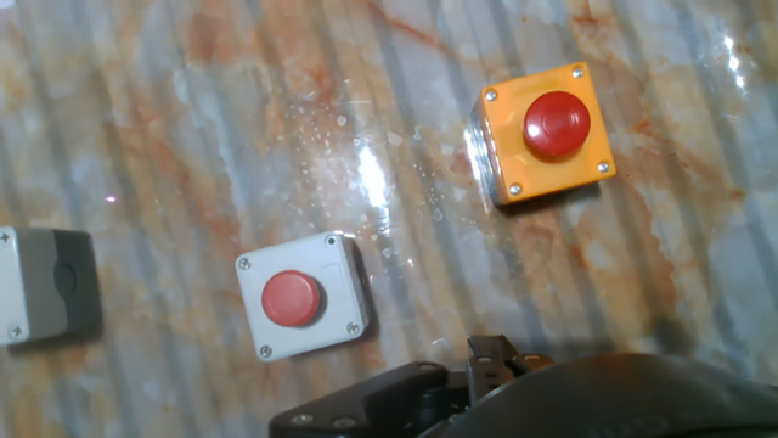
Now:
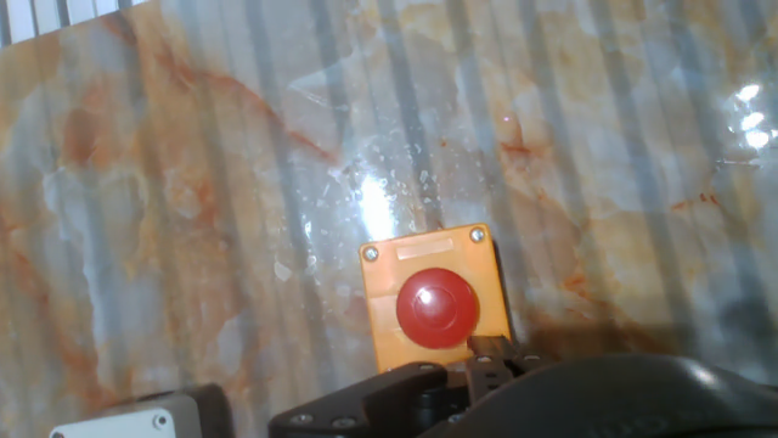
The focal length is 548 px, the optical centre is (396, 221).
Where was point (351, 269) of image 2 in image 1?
[453, 132]
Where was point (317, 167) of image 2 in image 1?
[416, 47]
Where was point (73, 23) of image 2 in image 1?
out of view
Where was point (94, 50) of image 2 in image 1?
out of view
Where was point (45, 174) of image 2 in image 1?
[174, 71]
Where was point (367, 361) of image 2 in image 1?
[474, 207]
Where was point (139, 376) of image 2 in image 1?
[279, 234]
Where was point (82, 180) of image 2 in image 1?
[209, 74]
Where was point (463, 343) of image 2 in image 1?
[575, 156]
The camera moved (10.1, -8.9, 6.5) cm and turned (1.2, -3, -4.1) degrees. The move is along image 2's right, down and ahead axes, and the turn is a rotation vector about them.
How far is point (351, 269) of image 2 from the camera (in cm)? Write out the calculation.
In image 1: (453, 132)
Lens distortion: small
Without the rotation = (453, 132) rotated by (-1.2, 3, 4.1) degrees = (488, 148)
Parallax in x = 488 - 351 = 137 px
Pixels from centre = 488 - 396 = 92 px
Depth = (focal length × move right - pixels from centre × move ahead) / parallax = (548 × 10.1 - 92 × 6.5) / 137 = (5534.8 - 598) / 137 = 4936.8 / 137 = 36.0 cm
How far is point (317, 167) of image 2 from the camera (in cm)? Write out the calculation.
In image 1: (416, 47)
Lens distortion: small
Without the rotation = (416, 47) rotated by (-1.2, 3, 4.1) degrees = (457, 62)
Parallax in x = 457 - 317 = 140 px
Pixels from centre = 457 - 396 = 61 px
Depth = (focal length × move right - pixels from centre × move ahead) / parallax = (548 × 10.1 - 61 × 6.5) / 140 = (5534.8 - 396.5) / 140 = 5138.3 / 140 = 36.7 cm
